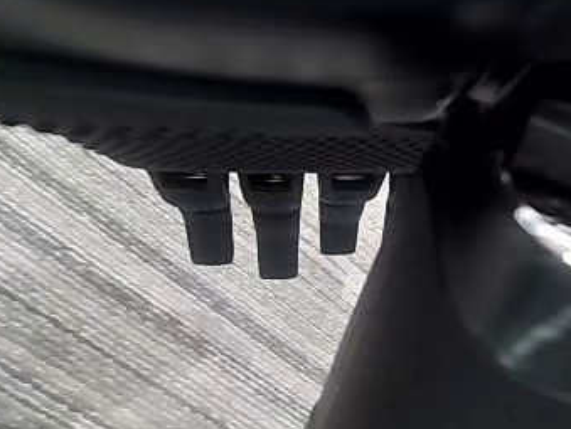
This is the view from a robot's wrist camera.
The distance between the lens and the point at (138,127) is 68 millimetres.
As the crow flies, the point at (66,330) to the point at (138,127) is 200 millimetres.
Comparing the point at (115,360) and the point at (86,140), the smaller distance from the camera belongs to the point at (86,140).
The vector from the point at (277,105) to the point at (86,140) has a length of 31 millimetres.
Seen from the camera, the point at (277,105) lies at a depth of 61 millimetres.
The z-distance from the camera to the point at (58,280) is 250 millimetres.
